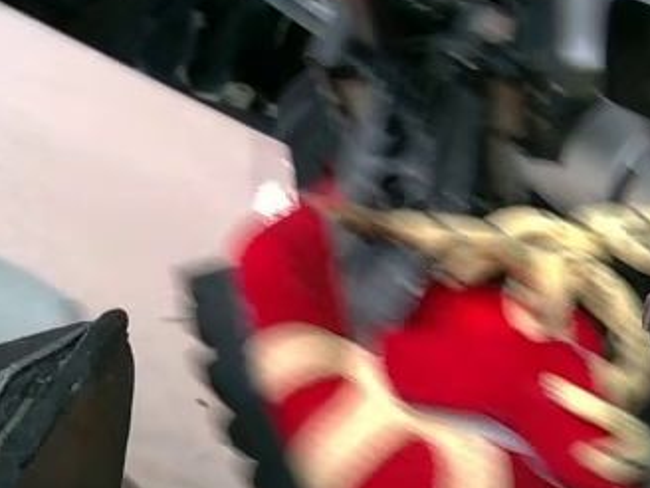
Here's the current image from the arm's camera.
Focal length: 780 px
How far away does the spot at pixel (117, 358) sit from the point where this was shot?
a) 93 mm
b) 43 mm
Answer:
a
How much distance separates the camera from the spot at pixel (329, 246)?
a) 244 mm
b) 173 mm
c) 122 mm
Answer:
b
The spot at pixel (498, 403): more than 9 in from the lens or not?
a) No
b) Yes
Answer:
a
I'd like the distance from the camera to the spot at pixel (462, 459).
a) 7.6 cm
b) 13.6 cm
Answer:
b
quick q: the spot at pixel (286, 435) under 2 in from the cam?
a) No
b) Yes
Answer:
a
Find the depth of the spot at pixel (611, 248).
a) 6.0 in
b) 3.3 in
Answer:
a
